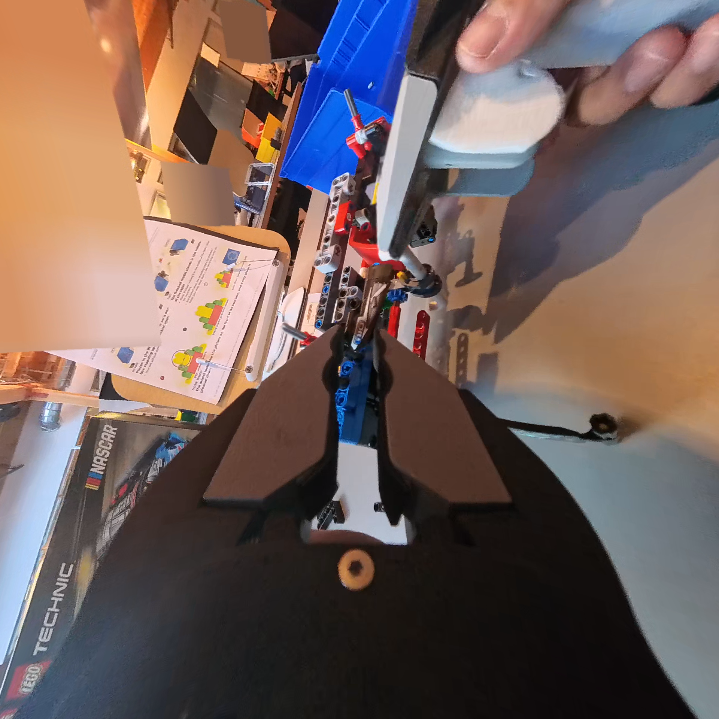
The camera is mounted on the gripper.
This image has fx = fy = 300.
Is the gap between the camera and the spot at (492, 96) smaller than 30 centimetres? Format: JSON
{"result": true}
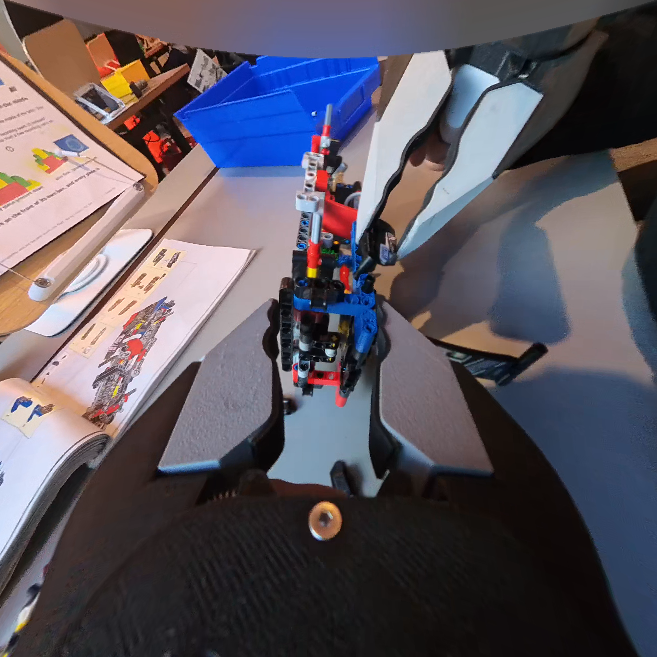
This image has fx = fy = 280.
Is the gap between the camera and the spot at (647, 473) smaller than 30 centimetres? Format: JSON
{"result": true}
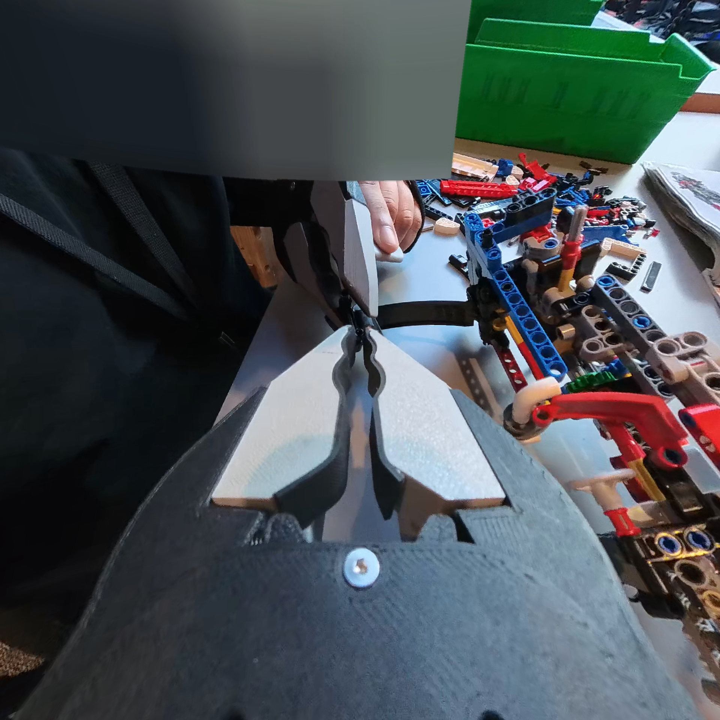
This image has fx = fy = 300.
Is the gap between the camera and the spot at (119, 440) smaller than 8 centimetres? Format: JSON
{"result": false}
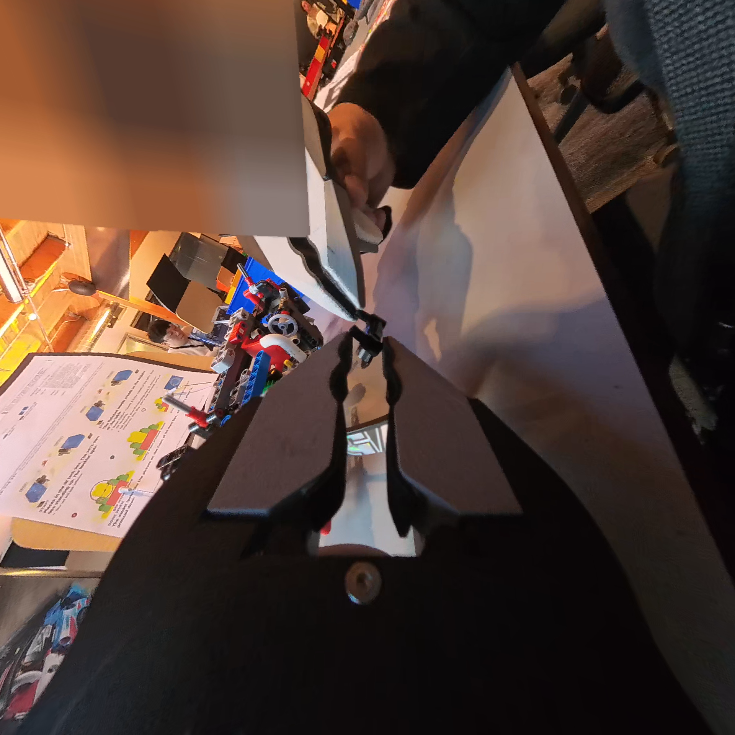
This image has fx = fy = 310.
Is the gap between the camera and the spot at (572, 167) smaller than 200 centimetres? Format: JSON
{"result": true}
